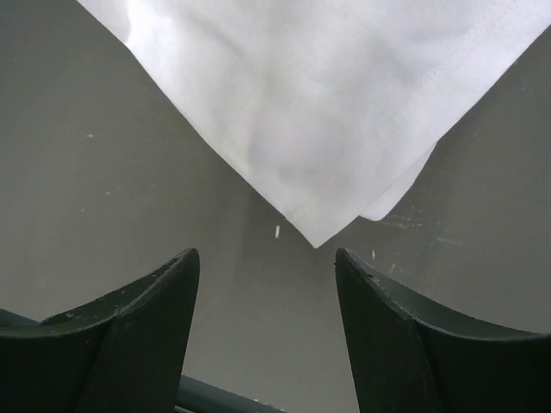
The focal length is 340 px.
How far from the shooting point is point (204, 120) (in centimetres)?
20.2

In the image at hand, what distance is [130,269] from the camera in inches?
9.22

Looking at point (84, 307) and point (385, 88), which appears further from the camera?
point (385, 88)

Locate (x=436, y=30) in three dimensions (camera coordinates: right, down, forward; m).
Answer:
(0.079, -0.087, 0.162)

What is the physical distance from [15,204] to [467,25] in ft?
0.997

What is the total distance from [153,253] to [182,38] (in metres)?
0.137

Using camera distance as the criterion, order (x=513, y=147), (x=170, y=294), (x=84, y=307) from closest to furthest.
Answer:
(x=84, y=307) → (x=170, y=294) → (x=513, y=147)

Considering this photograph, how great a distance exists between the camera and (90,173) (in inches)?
9.07

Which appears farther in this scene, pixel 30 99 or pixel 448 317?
pixel 30 99

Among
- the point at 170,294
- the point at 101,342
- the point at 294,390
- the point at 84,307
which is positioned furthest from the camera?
the point at 294,390

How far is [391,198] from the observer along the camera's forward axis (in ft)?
0.610

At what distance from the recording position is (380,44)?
6.72 inches

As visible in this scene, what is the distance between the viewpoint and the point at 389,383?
0.083m

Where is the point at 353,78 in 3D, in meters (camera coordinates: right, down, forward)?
(0.042, -0.070, 0.179)

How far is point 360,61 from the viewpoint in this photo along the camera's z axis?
176 millimetres

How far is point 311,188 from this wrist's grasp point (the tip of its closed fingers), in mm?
64

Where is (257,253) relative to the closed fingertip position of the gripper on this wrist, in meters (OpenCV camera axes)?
(-0.008, 0.009, 0.072)

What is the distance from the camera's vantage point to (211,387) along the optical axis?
0.770 feet

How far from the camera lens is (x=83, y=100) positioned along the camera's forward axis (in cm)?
22.6

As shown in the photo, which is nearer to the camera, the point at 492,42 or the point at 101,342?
the point at 101,342

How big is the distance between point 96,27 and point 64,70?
0.036 meters

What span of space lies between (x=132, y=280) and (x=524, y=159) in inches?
10.26

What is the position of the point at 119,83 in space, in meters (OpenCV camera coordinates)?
(-0.103, -0.083, 0.221)

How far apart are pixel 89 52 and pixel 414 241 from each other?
0.244 meters

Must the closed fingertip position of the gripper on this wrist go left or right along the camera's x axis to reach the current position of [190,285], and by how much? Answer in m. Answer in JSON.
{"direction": "left", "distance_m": 0.029}

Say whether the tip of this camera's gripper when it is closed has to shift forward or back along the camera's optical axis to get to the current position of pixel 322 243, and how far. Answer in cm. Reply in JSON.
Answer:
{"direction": "forward", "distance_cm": 5.7}

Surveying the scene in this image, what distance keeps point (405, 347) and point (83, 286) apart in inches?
9.38
